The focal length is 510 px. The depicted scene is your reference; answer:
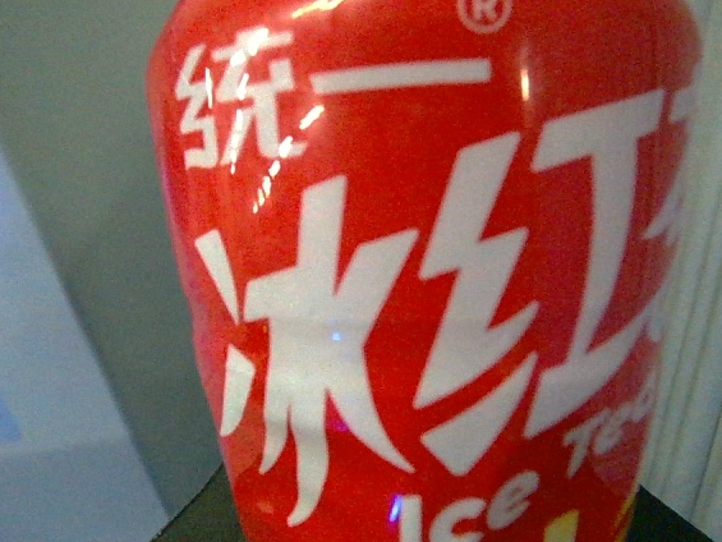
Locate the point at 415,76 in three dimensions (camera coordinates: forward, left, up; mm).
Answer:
(58, -6, 22)

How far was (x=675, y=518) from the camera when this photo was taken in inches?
2.56

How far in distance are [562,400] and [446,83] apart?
0.137 ft

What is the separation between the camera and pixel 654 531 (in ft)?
0.206

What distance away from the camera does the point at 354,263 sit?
0.203 ft

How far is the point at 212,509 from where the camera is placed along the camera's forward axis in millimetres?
66

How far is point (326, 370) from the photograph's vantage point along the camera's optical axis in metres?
0.065

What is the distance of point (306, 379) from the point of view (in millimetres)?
66

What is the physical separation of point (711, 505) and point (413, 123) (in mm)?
609

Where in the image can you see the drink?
[423, 263]

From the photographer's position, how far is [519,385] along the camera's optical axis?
0.063 metres

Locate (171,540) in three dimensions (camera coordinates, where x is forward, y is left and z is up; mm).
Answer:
(61, 23, -32)

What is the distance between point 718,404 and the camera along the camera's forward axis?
0.466m
